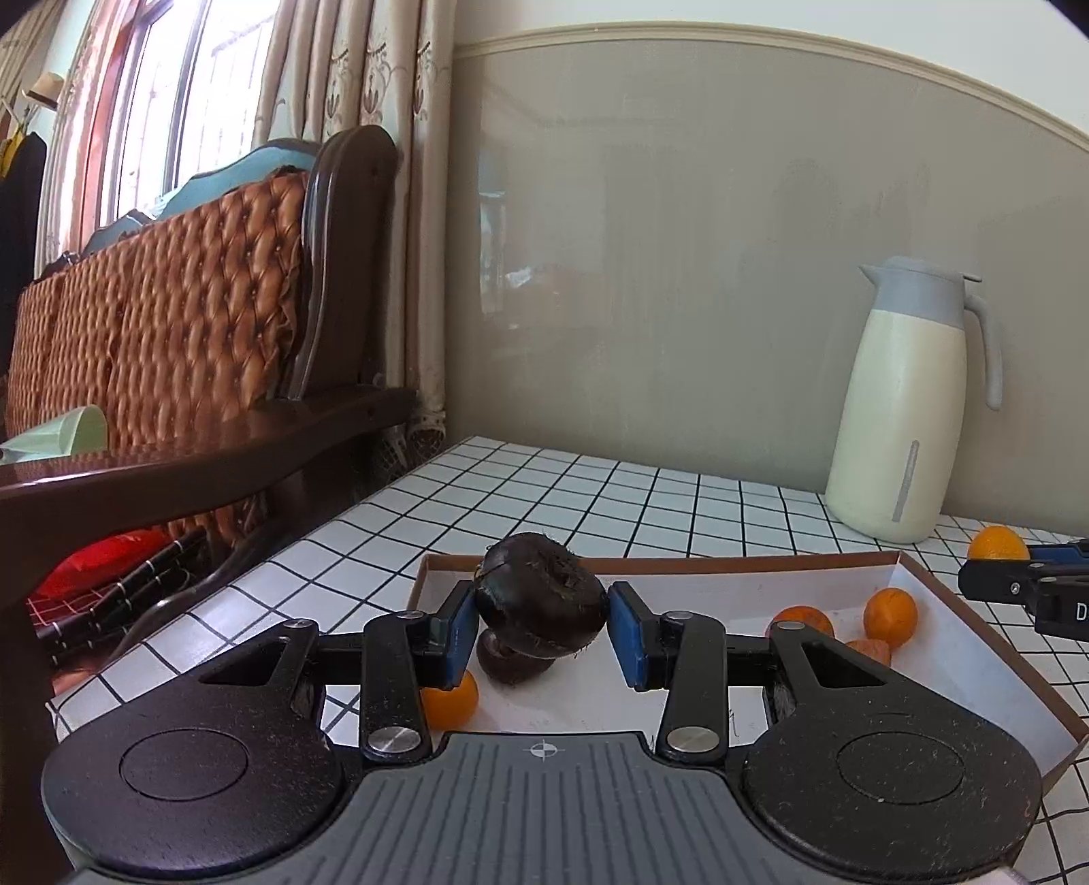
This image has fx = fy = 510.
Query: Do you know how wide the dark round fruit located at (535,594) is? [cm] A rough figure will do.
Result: 4cm.
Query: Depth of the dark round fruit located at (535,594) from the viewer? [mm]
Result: 134mm.
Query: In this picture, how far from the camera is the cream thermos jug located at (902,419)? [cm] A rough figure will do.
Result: 38cm.
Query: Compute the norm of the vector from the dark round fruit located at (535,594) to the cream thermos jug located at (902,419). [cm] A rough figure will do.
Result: 42cm.
